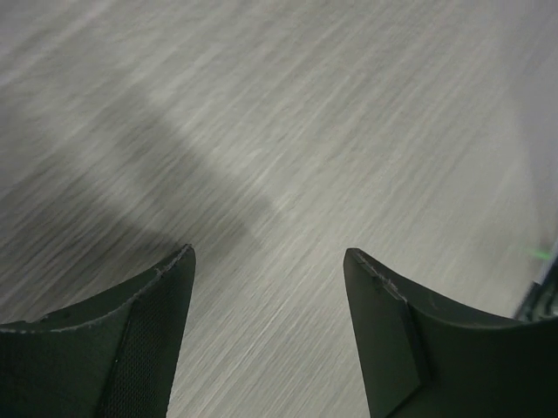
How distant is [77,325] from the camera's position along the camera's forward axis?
0.067m

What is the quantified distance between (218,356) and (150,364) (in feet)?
0.296

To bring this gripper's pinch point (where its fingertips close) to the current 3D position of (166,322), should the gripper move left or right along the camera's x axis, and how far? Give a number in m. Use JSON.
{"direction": "left", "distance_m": 0.033}

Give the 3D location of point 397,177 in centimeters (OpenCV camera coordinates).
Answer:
(8.0, -2.3, 23.4)

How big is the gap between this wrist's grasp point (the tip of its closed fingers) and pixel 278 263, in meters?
0.041

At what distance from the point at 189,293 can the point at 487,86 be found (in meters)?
0.286

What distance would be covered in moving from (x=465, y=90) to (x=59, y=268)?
0.286 m

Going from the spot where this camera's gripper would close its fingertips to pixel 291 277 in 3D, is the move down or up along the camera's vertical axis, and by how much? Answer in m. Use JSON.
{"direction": "down", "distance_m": 0.020}

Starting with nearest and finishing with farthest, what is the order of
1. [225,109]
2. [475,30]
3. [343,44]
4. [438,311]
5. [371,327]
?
[438,311]
[371,327]
[225,109]
[343,44]
[475,30]

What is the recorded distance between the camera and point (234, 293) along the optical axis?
17.6cm

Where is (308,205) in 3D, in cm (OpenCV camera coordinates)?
(1.6, -0.3, 19.2)

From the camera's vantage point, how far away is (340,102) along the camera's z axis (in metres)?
0.191

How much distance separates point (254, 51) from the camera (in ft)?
0.506

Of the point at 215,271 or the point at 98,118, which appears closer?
the point at 98,118

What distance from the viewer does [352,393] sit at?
258 mm

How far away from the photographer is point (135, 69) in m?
0.128

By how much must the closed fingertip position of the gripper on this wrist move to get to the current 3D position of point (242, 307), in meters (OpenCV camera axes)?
(-0.016, 0.033, 0.032)

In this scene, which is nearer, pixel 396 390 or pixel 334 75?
pixel 396 390

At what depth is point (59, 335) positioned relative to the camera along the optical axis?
55 mm

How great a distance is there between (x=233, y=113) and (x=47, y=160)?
7.5 centimetres

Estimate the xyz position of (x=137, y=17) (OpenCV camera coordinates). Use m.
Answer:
(-0.052, -0.071, 0.125)

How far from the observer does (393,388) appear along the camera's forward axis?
92mm

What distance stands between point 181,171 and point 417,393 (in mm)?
117

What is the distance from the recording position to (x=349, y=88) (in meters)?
0.192

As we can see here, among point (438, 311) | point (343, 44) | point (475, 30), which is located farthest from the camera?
point (475, 30)

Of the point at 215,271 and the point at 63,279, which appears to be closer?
the point at 63,279
